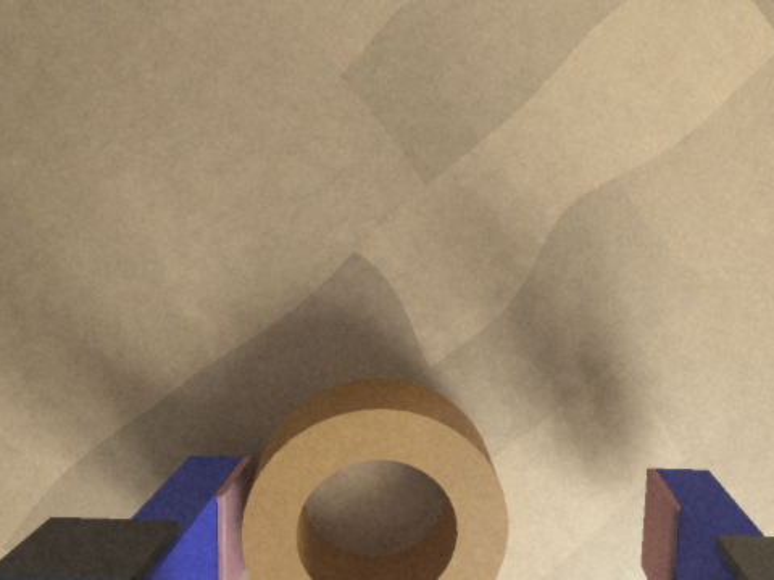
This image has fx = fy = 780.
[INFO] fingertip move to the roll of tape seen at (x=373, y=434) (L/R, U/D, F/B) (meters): 0.014 to the left, then 0.022 up, then 0.014 back
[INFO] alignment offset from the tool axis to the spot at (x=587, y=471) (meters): 0.032 to the right, then 0.004 up
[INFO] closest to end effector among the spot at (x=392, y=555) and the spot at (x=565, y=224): spot at (x=392, y=555)
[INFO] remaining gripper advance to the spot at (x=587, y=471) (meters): 0.012
